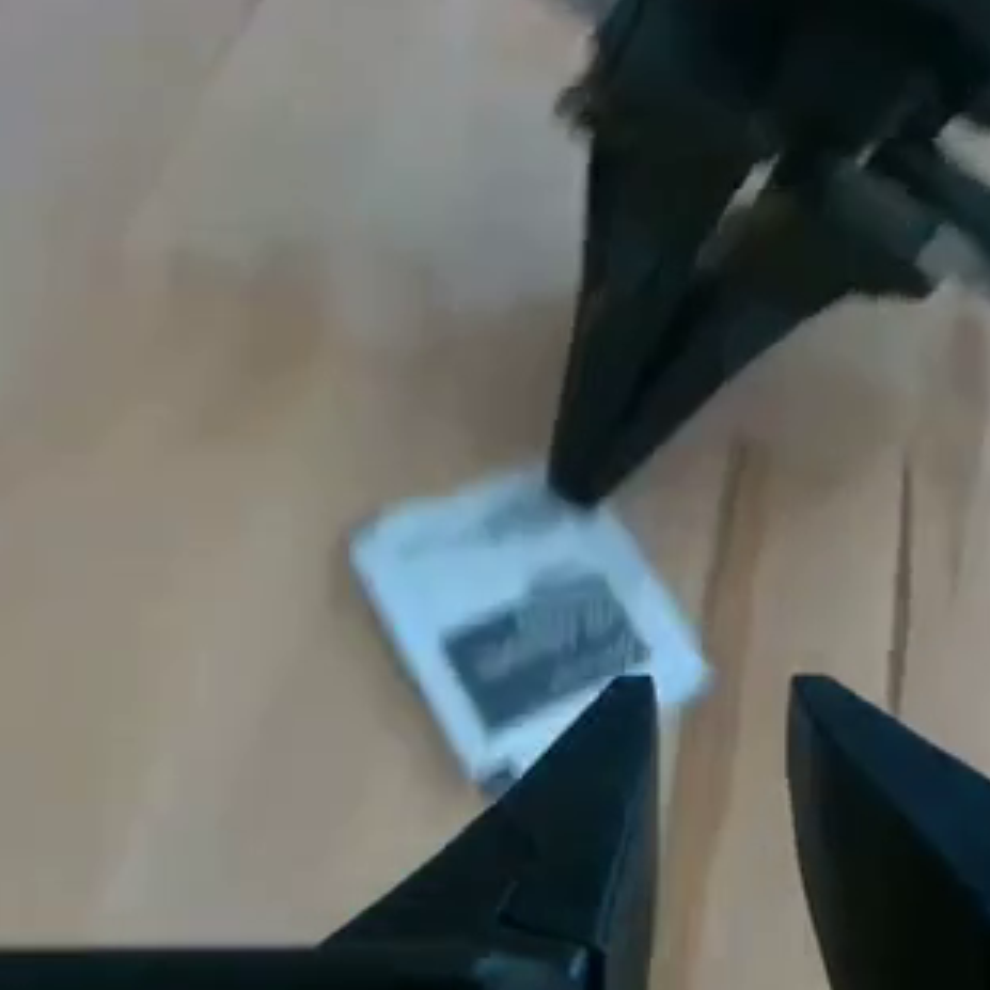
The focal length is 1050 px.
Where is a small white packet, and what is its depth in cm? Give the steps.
Location: (527, 610)
Endpoints: (410, 671), (642, 555)
Apparent size = sqrt((642 - 410)**2 + (671 - 555)**2) = 259 px
True size ~ 5.2 cm
Depth = focal length * true size / apparent size = 1050 * 5.2 / 259 = 21.1 cm
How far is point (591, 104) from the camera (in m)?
0.17
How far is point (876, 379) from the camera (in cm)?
25.6
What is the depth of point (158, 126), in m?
0.22
